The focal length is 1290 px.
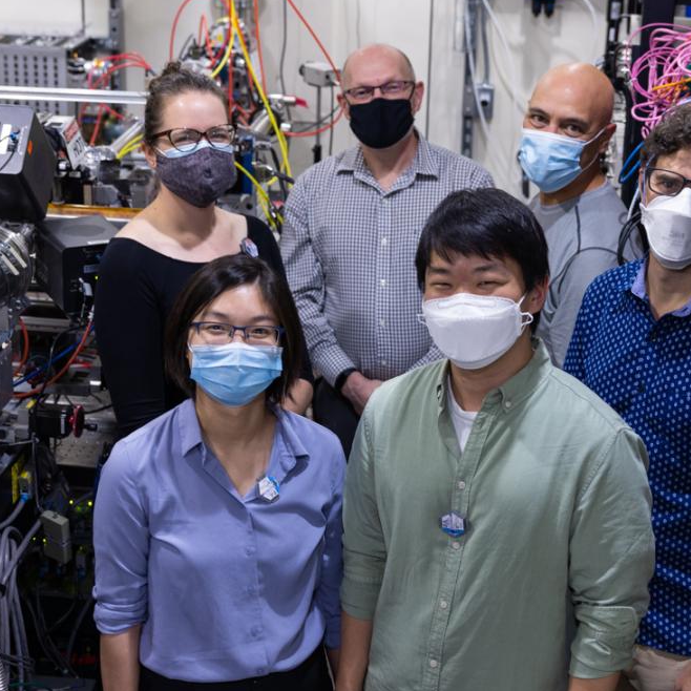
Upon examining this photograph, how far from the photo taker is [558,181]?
2.50 metres

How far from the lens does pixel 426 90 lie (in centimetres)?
524

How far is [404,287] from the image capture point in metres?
2.72

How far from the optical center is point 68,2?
5.30 m

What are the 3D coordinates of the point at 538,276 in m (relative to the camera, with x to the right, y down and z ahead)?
(0.24, -0.09, 1.64)

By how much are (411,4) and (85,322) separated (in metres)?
2.90

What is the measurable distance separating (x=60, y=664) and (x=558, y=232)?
4.36ft

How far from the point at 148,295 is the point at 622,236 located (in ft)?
2.70

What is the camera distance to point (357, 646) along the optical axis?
5.84 ft

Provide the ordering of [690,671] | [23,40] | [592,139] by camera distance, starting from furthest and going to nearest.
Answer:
[23,40], [592,139], [690,671]

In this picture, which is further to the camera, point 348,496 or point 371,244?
point 371,244

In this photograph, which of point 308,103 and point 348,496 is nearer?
point 348,496

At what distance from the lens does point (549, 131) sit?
2504 millimetres

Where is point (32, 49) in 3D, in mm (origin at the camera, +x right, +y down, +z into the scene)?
(-1222, -1153, 5027)

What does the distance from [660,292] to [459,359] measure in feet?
1.52

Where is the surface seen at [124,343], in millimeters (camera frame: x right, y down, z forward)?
(-380, -3, 2207)

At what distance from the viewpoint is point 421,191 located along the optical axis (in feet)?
9.08

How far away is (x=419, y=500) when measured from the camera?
1.64 meters

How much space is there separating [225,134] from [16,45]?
9.80ft

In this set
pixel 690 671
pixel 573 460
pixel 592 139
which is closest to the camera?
pixel 573 460

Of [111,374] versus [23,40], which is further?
[23,40]

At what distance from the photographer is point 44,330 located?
9.89 feet

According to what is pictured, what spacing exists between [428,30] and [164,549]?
385 centimetres
